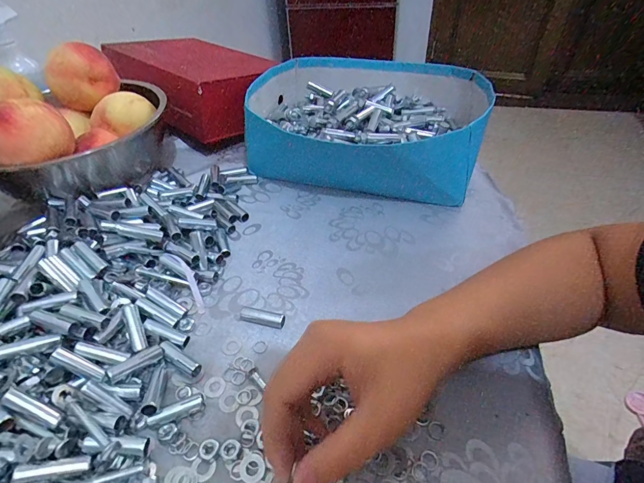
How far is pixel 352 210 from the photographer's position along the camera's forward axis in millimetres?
436

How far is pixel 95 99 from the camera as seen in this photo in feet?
1.539

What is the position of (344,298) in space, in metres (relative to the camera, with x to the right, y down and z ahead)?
(0.021, 0.053, 0.342)

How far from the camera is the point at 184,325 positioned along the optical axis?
1.048ft

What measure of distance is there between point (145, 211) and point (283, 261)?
0.155 metres

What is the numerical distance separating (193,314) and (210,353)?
0.045 m

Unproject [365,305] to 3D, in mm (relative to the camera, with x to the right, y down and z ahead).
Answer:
(39, 59, 335)

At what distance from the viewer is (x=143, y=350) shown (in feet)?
0.948

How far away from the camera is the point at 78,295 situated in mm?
304

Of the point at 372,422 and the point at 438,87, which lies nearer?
the point at 372,422

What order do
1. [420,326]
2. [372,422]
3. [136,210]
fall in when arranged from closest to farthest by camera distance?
1. [372,422]
2. [420,326]
3. [136,210]

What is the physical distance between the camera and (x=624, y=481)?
39.5 centimetres

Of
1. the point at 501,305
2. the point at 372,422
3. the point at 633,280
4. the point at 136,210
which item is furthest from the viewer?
the point at 136,210

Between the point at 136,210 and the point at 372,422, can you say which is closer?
the point at 372,422

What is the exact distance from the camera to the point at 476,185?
1.539ft

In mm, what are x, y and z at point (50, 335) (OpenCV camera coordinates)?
(-207, 72, 279)

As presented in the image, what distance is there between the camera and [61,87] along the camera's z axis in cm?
45.6

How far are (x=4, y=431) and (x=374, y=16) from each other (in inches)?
69.84

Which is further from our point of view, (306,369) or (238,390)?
(238,390)

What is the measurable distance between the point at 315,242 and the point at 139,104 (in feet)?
0.976

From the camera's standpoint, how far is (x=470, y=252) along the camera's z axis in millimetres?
378

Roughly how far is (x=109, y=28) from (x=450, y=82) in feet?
3.311

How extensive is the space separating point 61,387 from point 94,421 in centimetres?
4.7
